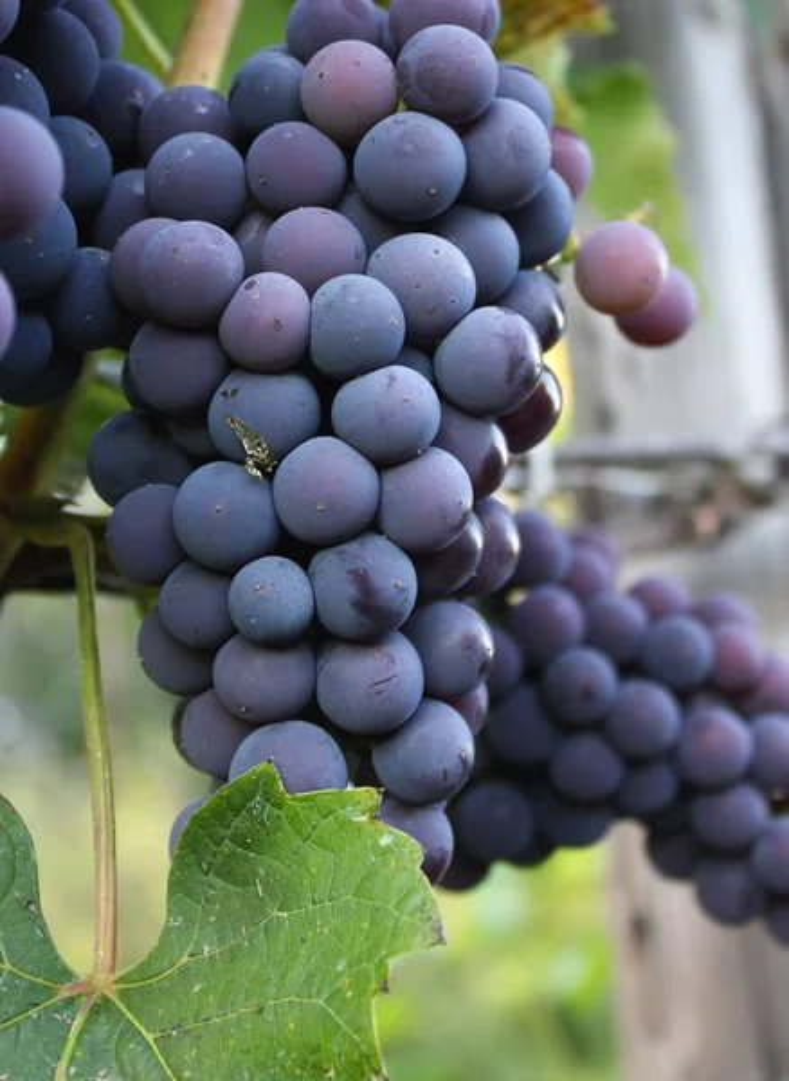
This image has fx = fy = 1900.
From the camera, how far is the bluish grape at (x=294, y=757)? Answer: 10 in
